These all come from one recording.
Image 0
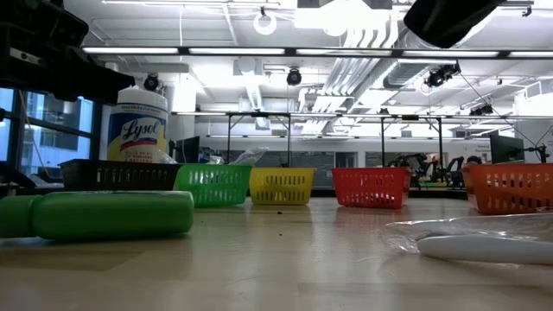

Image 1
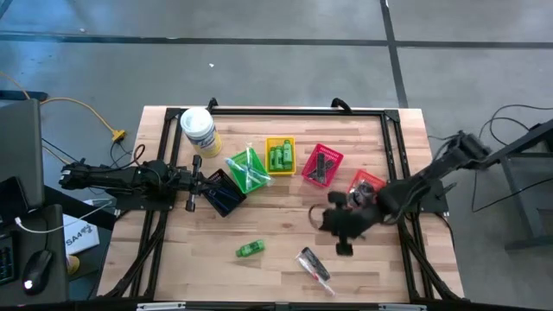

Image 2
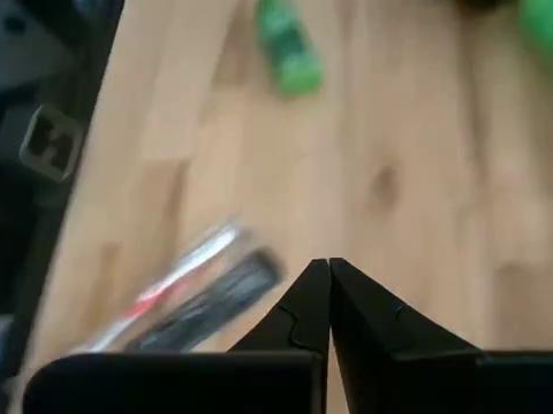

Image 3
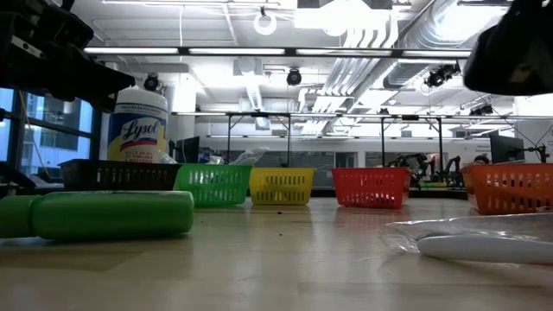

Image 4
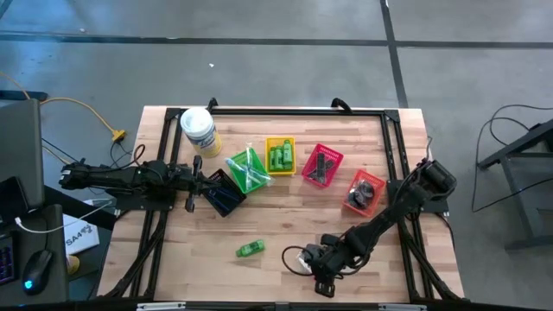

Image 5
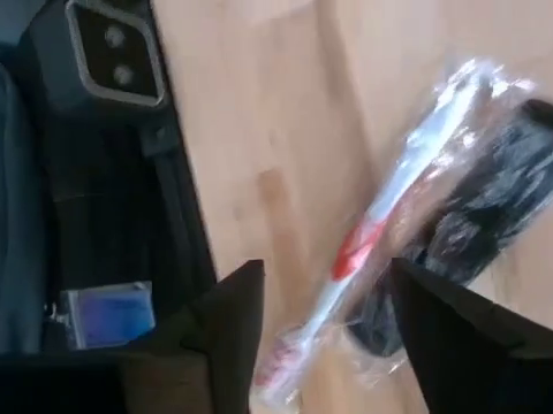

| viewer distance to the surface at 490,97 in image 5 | 14.4 cm |
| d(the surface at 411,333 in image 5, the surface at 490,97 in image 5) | 10.8 cm |
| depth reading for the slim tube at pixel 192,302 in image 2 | 27.2 cm |
